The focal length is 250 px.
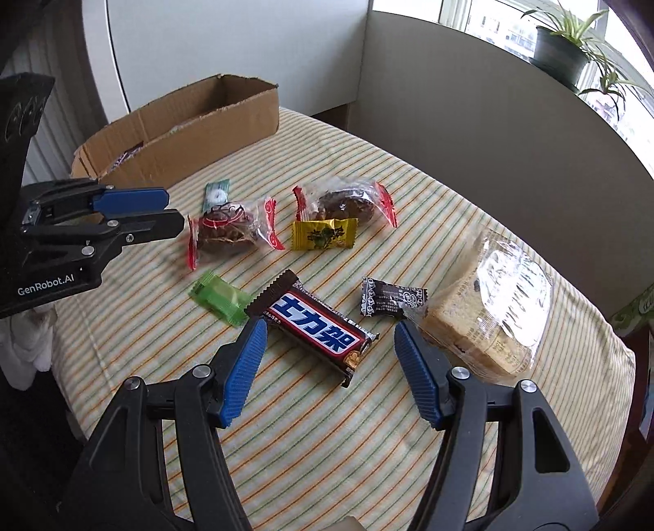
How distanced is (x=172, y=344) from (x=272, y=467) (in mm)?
102

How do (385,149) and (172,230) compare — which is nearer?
(172,230)

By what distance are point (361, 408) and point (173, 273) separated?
16.6 cm

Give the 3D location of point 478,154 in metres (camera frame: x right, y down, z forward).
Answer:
(0.387, -0.268, 0.525)

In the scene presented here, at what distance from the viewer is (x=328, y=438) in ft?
0.39

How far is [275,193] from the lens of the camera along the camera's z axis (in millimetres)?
226

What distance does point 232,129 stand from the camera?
23.5cm

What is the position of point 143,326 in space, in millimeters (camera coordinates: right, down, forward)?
(-135, 50, 144)

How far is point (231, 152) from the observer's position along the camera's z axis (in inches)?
10.22

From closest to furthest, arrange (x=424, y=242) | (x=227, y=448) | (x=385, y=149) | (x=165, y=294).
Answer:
(x=227, y=448), (x=165, y=294), (x=424, y=242), (x=385, y=149)

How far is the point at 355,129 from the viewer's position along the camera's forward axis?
0.76m

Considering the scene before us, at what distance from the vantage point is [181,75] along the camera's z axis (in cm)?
28.4

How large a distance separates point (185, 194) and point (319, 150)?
5.99 inches

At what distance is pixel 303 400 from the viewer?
0.13 meters

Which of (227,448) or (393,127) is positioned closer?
(227,448)

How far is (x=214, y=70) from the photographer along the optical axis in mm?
325

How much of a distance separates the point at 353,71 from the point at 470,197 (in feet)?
1.62

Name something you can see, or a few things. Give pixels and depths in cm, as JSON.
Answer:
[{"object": "black candy", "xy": [393, 300], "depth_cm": 16.4}, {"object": "green sachet", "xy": [221, 297], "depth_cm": 16.1}, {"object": "striped cloth", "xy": [327, 429], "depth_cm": 12.2}, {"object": "yellow candy", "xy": [323, 232], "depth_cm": 18.1}, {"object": "mint packet", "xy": [217, 195], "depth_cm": 21.6}]
